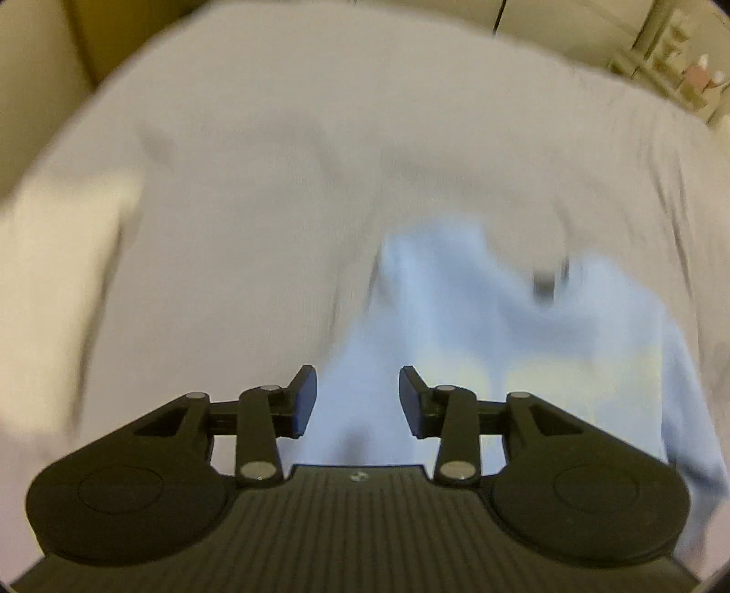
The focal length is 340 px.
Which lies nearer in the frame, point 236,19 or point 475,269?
point 475,269

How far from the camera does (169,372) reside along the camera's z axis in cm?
26.8

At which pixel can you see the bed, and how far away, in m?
(273, 182), 0.369 m

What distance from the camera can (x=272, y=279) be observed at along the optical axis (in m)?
0.320

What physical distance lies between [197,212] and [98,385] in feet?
0.703

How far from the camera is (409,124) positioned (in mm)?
439

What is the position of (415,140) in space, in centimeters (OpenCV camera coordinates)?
(7.3, -20.5, 42.7)

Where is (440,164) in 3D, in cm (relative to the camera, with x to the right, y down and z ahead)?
(10.2, -16.6, 41.3)

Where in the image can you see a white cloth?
[59,292]

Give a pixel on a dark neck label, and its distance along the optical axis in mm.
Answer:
[545, 284], 352 mm

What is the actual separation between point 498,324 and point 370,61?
49.6 centimetres

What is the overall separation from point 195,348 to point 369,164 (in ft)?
0.937

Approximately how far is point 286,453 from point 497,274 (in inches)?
10.87

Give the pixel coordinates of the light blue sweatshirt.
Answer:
(479, 329)

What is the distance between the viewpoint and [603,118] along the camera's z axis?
56.0 cm

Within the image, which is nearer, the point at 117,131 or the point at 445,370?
the point at 445,370

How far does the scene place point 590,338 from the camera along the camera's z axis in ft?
1.078

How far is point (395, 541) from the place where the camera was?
43 millimetres

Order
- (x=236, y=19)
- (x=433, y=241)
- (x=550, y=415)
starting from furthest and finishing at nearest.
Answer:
(x=236, y=19)
(x=433, y=241)
(x=550, y=415)

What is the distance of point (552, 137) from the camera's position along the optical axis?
484mm

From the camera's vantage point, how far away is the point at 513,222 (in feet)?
1.271
